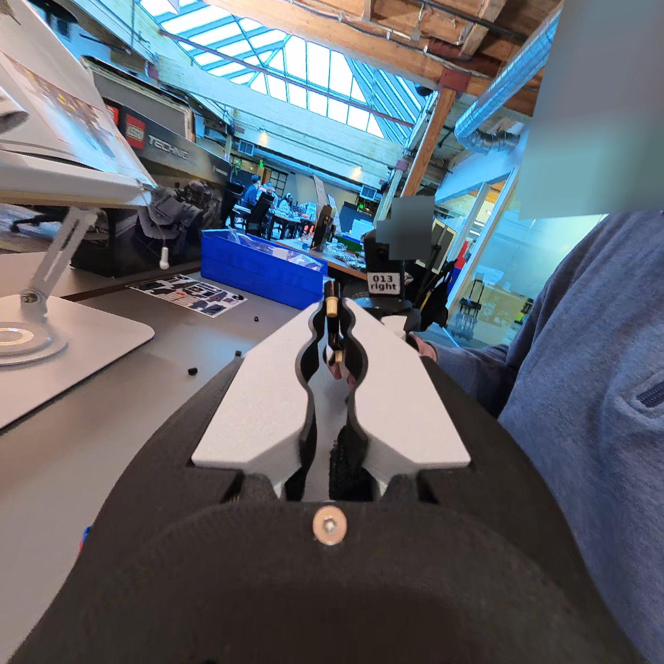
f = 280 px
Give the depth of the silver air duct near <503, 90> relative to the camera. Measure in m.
2.733 m

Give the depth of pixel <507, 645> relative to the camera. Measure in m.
0.037 m

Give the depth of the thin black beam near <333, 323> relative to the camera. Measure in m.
0.136 m

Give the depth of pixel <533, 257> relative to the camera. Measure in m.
3.179 m

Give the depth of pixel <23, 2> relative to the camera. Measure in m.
0.268 m

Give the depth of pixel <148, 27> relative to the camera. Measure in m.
4.941 m

